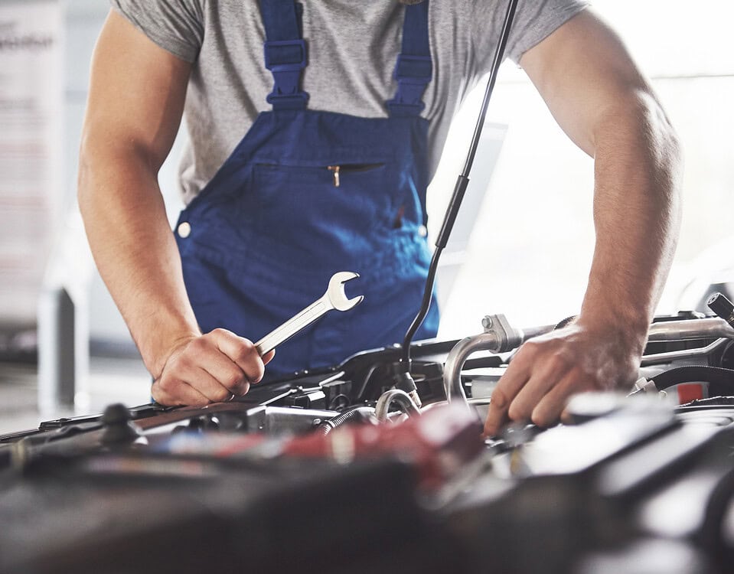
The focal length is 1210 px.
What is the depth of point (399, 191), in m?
1.82
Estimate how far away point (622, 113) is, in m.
1.58
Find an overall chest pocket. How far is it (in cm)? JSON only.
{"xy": [322, 201], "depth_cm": 177.0}
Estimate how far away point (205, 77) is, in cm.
176.4
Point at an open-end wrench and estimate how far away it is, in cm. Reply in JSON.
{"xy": [312, 312], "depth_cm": 133.3}
